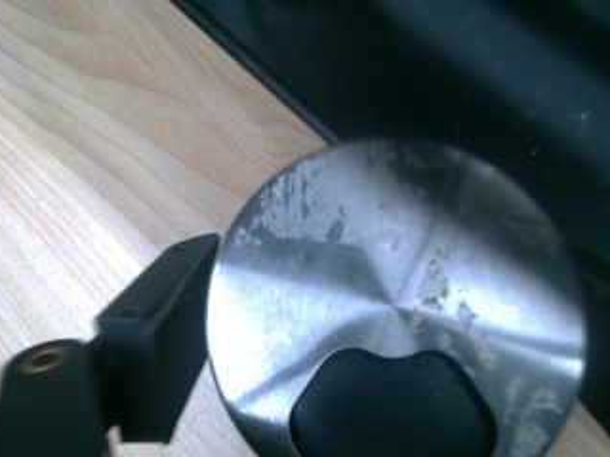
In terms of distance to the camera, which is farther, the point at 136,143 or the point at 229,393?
the point at 136,143

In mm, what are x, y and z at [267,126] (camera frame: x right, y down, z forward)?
(-19, -54, 220)

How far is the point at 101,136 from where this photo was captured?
0.23 metres

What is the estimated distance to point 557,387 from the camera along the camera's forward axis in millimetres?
67

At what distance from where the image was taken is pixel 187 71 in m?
0.23

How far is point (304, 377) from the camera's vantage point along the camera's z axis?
0.07 metres

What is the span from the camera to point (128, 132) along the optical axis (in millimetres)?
229

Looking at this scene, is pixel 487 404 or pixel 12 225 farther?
pixel 12 225

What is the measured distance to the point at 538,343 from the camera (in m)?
0.07

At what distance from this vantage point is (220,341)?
7.6 cm

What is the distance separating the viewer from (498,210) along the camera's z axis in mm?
72

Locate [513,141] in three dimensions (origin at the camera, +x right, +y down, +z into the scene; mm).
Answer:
(106, -44, 203)

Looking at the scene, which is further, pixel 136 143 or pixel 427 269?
pixel 136 143

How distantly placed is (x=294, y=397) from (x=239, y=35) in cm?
21.0

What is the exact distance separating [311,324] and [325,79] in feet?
0.57

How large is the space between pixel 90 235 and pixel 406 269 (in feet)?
0.62

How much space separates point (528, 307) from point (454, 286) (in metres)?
0.01

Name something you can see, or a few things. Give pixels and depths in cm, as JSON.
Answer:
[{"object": "round shiny metal lid", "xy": [397, 305], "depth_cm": 7.2}]
